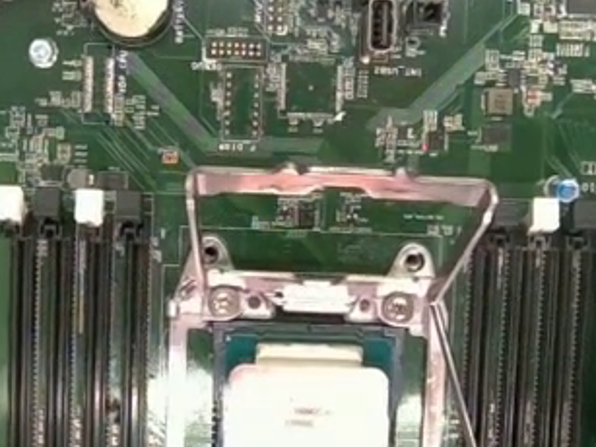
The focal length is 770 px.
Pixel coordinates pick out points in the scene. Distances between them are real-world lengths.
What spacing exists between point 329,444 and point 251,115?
3.61 inches

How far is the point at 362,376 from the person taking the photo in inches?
8.18

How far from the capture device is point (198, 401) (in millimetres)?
213

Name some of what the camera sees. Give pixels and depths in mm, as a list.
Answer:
- cpu (301, 411): 208 mm

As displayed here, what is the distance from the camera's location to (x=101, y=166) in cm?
21.0

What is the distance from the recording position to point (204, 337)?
0.212 metres

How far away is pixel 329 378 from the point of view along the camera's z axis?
208 millimetres

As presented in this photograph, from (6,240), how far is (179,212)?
4.8 centimetres

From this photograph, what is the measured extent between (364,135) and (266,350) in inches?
2.54

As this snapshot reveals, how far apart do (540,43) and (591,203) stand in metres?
0.048

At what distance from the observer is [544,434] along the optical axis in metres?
0.218

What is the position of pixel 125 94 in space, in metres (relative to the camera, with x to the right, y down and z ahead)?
(-0.047, -0.035, 0.208)

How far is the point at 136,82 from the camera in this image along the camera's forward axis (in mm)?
208

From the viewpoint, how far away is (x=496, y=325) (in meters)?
0.216

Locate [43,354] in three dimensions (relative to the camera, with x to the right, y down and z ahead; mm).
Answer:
(-70, 36, 209)
